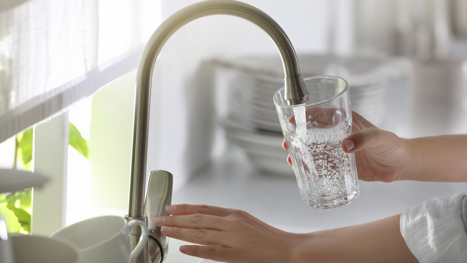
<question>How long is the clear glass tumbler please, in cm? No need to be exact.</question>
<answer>14 centimeters</answer>
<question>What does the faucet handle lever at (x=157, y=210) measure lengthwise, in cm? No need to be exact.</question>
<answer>11 centimeters</answer>
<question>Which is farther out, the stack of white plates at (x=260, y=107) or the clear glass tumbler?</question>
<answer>the stack of white plates</answer>
